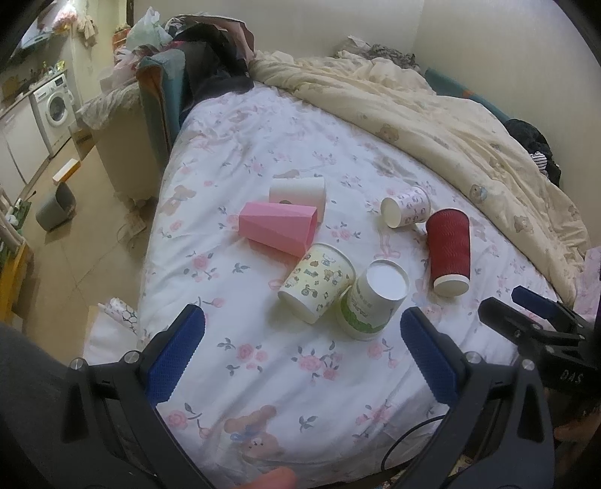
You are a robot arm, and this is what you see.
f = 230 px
camera range gap the point at (491, 204) over the point at (177, 334) = 0.341 m
closer to viewer the point at (357, 398) vs the point at (423, 64) = The point at (357, 398)
camera-to-point at (165, 211) distance = 0.310 m
